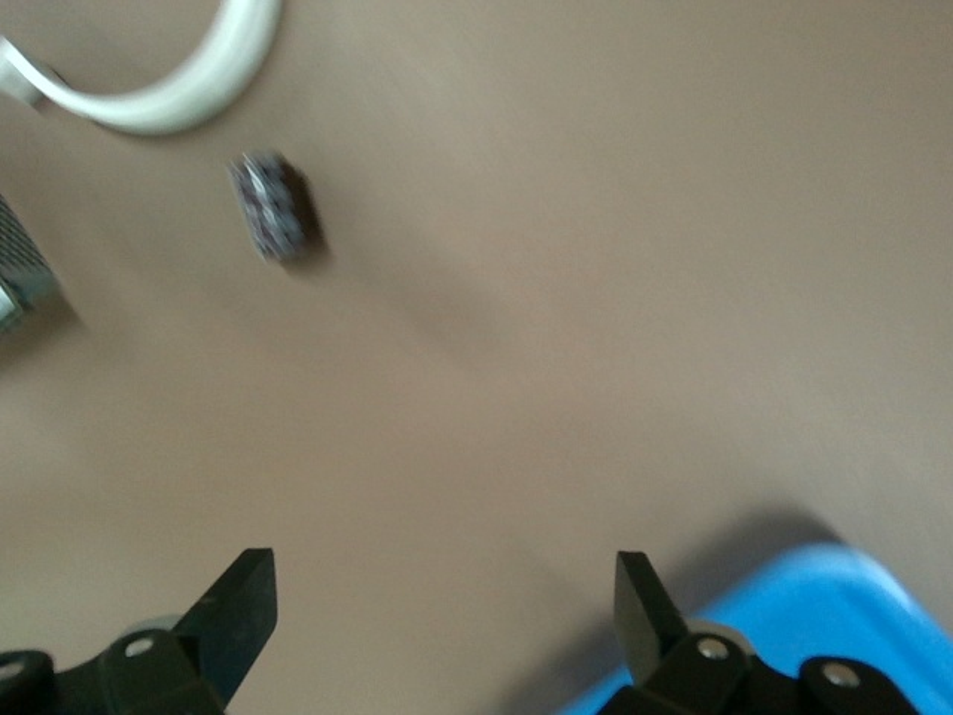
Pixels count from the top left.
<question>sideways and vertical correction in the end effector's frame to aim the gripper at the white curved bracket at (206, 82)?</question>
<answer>left: 13.2 cm, up: 19.5 cm</answer>
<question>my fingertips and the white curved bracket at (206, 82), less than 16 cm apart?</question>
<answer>no</answer>
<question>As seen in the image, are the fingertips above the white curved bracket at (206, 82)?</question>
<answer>no</answer>
